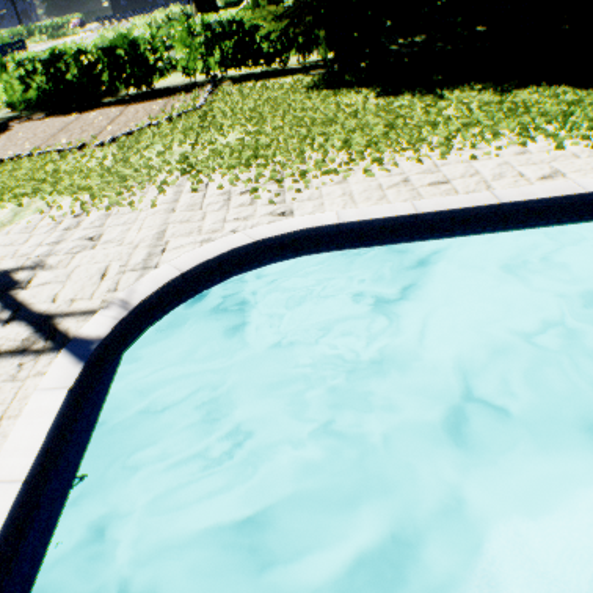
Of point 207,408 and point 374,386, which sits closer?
point 207,408

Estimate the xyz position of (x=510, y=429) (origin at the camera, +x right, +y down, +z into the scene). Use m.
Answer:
(2.55, 1.58, 6.84)

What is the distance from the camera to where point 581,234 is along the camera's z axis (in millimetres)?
6001

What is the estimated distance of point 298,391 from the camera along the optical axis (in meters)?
7.06

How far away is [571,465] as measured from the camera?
6.35 metres

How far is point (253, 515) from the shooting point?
6.25 meters

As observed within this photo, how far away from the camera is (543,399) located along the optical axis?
7152mm

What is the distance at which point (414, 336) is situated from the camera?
673 cm

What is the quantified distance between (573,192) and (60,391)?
17.7ft

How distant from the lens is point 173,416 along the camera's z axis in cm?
573

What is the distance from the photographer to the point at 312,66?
14.3m

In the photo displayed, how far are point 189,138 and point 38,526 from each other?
780 centimetres

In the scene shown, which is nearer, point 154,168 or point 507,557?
point 507,557

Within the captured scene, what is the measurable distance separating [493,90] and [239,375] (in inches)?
270

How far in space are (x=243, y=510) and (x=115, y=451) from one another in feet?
7.29

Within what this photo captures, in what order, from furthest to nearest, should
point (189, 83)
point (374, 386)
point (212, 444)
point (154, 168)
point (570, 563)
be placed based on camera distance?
point (189, 83) → point (154, 168) → point (374, 386) → point (212, 444) → point (570, 563)

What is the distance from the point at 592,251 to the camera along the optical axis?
20.1ft

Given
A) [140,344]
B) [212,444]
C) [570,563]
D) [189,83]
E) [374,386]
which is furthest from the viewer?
[189,83]

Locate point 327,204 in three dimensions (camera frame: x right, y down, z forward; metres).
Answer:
(0.34, -1.14, 6.23)

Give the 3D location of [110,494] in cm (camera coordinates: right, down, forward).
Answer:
(-172, 181, 457)

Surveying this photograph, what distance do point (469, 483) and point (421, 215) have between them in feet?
10.2

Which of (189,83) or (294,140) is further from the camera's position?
(189,83)

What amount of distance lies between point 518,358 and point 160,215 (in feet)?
16.3
